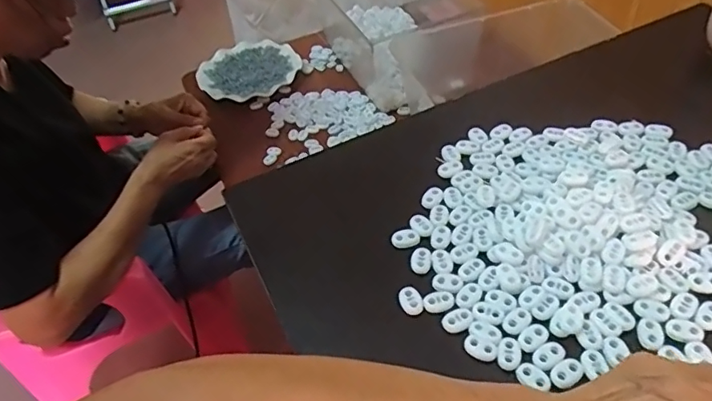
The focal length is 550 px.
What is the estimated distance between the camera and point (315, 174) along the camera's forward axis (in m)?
0.518

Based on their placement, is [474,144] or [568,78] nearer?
[474,144]

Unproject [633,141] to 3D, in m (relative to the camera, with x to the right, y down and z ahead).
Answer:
(0.249, -0.053, 0.493)

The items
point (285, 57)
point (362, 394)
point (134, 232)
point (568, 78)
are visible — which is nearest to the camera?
point (362, 394)

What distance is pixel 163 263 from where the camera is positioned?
0.907 metres

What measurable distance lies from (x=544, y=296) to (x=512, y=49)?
635mm

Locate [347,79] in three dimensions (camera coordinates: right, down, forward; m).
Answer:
(-0.016, -0.224, 1.020)

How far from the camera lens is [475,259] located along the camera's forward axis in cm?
42.2

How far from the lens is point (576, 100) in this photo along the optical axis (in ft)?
2.170

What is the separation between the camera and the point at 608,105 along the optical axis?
0.683 metres

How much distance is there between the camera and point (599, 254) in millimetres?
406

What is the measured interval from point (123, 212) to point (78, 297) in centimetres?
12.8

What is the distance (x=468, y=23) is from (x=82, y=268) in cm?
67.0

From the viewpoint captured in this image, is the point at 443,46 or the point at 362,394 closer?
the point at 362,394

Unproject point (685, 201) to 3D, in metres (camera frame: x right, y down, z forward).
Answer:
(0.265, 0.001, 0.442)

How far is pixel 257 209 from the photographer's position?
47.7 centimetres

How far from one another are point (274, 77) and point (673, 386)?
862 millimetres

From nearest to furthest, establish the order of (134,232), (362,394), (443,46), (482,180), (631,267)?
(362,394) < (631,267) < (482,180) < (134,232) < (443,46)

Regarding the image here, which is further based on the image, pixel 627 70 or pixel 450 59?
pixel 450 59

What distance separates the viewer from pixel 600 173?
1.520 ft

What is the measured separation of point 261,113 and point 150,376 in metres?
0.718

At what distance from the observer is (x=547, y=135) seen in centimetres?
50.9

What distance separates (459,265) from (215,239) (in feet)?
1.838
